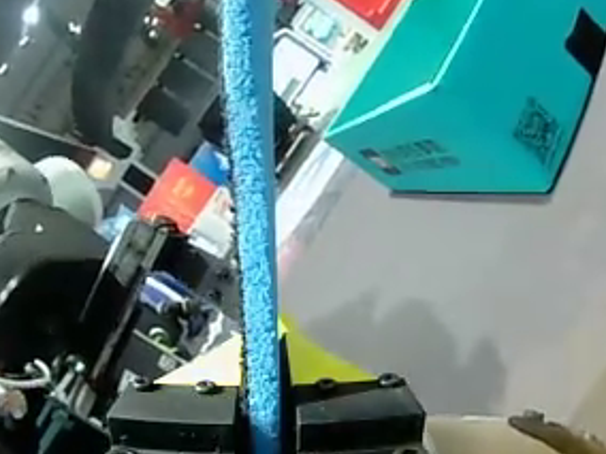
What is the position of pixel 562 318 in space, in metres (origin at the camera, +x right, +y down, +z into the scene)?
(0.172, 0.065, 0.261)

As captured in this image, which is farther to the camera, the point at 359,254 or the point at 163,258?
the point at 359,254

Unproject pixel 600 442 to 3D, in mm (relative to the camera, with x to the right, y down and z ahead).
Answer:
(154, 116, 177)

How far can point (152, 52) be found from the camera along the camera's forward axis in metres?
6.88

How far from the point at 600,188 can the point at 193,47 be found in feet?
25.09

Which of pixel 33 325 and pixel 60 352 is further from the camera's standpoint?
pixel 60 352

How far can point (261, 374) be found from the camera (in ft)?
0.28

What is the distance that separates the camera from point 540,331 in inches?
10.77

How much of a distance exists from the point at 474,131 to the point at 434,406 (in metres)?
0.22

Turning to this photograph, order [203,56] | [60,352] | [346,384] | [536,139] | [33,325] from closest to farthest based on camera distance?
[346,384], [33,325], [60,352], [536,139], [203,56]

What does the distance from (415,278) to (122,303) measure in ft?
1.08

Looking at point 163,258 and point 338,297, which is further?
point 338,297

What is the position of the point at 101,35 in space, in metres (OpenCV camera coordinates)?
(-3.309, -3.119, 6.444)

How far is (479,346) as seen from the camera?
1.061 ft

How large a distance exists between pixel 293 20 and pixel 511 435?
25.654ft

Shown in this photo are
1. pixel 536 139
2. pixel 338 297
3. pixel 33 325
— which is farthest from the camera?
pixel 338 297

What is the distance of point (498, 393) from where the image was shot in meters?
0.27

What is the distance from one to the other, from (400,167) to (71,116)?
7.70 meters

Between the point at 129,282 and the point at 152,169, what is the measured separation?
7.74 metres

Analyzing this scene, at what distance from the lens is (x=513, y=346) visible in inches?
11.39

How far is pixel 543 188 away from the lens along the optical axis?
1.134 feet

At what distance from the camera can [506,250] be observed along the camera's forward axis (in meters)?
0.36

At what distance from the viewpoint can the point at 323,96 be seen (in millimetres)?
7375
